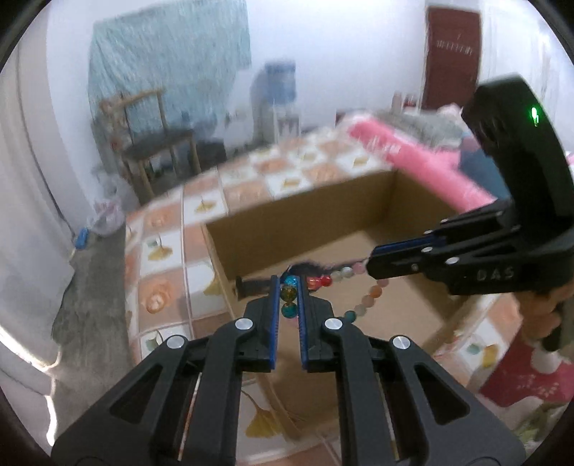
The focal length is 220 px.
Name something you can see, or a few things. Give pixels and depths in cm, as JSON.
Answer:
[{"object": "wooden chair", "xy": [157, 143], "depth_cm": 98.8}, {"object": "blue hanging cloth", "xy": [168, 64], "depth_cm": 108.1}, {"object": "pink roll", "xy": [412, 157], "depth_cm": 50.7}, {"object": "open cardboard box", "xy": [287, 218], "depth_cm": 26.9}]

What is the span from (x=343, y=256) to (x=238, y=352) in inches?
10.89

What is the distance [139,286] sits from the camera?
0.939 feet

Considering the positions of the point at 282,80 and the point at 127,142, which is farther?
the point at 282,80

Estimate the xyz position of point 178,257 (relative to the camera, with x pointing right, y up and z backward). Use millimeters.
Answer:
(-183, -49, -331)

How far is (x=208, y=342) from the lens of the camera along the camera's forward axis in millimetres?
66

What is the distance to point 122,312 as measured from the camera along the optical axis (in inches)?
26.57

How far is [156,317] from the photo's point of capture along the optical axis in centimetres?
24.9

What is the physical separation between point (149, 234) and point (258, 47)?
5.522 ft

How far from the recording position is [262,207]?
9.54 inches

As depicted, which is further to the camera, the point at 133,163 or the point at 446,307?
the point at 133,163

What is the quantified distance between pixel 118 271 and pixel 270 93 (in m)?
1.52

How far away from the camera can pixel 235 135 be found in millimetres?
1706

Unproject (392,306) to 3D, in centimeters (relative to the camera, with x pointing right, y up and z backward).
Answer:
(13.7, -10.3, -25.4)

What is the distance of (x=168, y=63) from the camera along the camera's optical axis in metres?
1.07

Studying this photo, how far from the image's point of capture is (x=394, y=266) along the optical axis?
0.13m

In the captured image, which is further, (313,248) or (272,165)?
(272,165)

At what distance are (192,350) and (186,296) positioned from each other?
0.25 meters
